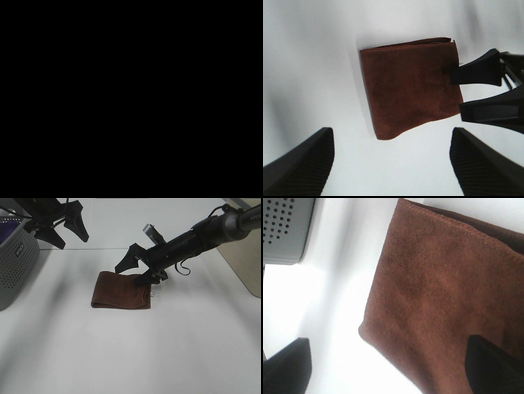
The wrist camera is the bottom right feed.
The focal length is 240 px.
end effector centering move for the grey perforated basket seen at [271, 224] (meters): 0.152 to the left, 0.041 up
gripper advance to level with the grey perforated basket seen at [271, 224] (meters): 0.243
